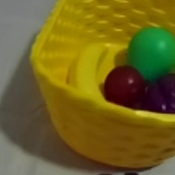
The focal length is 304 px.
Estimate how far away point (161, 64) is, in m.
0.36
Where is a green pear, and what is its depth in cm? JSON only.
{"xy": [153, 51], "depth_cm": 35.4}
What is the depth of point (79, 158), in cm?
30.9
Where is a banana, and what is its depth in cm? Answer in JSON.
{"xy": [87, 65], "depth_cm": 37.9}
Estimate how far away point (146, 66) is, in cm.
35.9
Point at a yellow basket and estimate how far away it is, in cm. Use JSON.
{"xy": [83, 124], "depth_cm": 24.6}
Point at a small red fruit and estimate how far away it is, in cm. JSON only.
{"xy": [124, 85], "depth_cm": 32.6}
